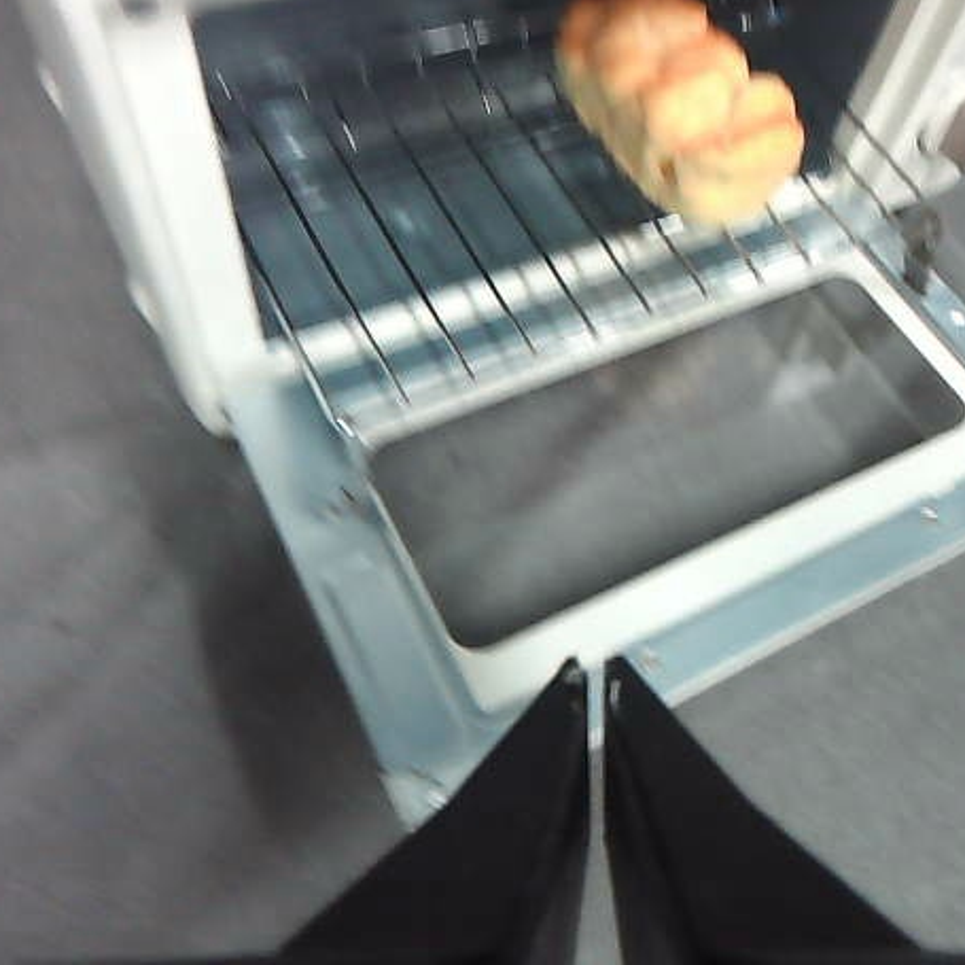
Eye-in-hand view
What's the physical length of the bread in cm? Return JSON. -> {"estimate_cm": 10.4}
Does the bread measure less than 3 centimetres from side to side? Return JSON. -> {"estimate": false}
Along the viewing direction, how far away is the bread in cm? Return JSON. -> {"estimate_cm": 33.3}
